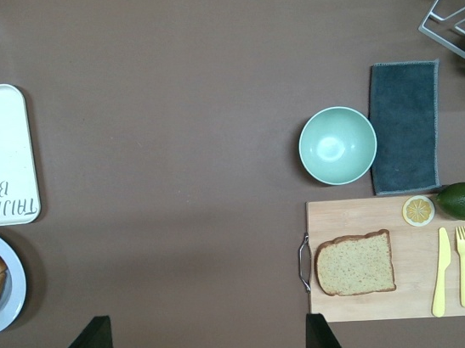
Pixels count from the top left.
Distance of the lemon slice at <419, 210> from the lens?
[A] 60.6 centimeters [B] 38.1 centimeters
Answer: [A] 60.6 centimeters
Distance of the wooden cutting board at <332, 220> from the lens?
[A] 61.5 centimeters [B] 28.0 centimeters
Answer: [A] 61.5 centimeters
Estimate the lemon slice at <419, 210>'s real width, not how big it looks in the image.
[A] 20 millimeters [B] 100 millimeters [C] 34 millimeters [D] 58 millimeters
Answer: [D] 58 millimeters
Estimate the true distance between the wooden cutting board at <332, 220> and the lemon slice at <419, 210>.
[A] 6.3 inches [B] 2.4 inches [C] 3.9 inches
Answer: [A] 6.3 inches
